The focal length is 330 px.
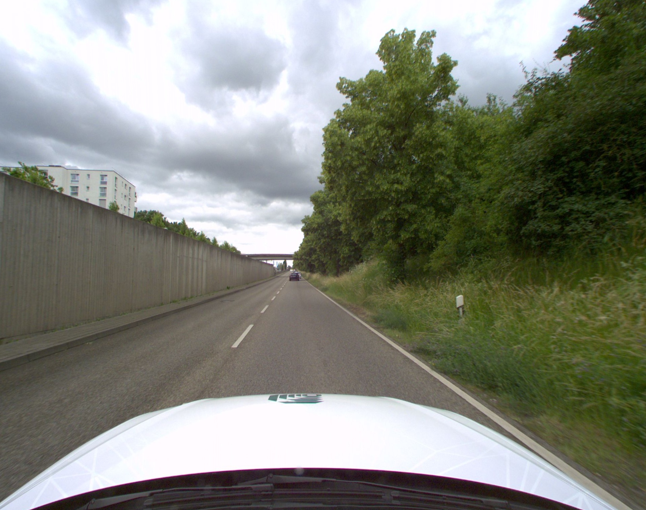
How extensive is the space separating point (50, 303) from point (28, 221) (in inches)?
76.8

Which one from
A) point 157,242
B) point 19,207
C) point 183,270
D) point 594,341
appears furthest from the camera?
point 183,270

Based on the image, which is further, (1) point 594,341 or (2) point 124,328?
(2) point 124,328

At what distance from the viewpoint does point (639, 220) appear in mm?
6053

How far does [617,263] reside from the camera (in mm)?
5479

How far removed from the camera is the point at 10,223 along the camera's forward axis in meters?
5.98

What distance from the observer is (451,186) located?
1251 cm

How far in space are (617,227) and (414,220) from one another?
632cm

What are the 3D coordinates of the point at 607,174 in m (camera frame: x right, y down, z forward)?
(5.36, -1.48, 6.89)

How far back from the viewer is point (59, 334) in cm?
688

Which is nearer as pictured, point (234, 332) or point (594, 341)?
point (594, 341)

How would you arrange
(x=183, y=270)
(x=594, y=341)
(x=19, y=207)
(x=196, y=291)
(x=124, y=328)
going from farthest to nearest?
1. (x=196, y=291)
2. (x=183, y=270)
3. (x=124, y=328)
4. (x=19, y=207)
5. (x=594, y=341)

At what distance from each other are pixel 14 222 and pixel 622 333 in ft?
32.0

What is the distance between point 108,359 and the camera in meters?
5.48

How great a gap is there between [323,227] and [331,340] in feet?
84.4

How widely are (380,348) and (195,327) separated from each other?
540cm

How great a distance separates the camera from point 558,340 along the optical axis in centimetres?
437

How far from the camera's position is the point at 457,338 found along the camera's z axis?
5592 mm

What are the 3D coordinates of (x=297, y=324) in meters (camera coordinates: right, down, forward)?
(-0.81, 2.06, 9.58)

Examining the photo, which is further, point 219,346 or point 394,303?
point 394,303

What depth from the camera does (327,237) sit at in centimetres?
3270

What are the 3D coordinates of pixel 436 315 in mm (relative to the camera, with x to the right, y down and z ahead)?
(2301, 1265, 6971)

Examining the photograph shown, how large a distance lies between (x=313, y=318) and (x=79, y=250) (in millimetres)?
7064
